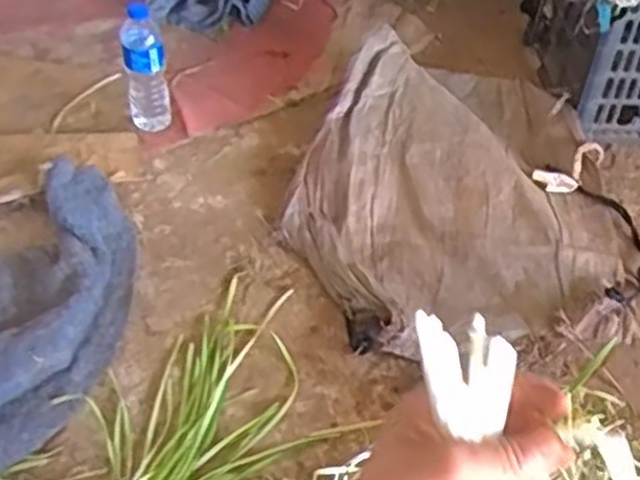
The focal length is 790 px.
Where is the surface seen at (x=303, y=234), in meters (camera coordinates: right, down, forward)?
(-0.023, -0.007, 1.163)

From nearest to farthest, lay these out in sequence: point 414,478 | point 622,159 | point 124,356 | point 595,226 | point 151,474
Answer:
point 414,478
point 151,474
point 124,356
point 595,226
point 622,159

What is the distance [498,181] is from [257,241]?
38.4 centimetres

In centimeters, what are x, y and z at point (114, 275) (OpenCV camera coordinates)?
(-27.8, 5.0, 108.6)

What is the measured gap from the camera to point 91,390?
960mm

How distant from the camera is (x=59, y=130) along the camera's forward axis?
1335mm

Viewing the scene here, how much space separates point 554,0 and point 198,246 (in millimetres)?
798

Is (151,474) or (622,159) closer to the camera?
(151,474)

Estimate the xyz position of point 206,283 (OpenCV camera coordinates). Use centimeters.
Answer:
(-15.6, 6.2, 109.8)

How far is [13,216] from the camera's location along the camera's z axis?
3.839 ft

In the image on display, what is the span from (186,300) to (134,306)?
0.07m

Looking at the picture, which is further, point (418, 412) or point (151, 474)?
point (151, 474)

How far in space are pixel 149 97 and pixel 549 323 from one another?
726 millimetres

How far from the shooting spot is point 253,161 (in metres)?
1.28

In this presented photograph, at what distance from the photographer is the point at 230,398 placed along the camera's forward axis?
3.188 ft

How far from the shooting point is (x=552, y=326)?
1.02m

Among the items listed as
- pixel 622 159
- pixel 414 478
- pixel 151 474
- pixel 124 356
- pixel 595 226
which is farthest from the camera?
pixel 622 159

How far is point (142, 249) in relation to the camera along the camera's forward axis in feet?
3.74

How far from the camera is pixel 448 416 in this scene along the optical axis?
350 millimetres

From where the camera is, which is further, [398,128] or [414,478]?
[398,128]

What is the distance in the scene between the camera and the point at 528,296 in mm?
1097

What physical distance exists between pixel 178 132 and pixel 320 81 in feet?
0.91

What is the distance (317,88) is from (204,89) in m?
0.21
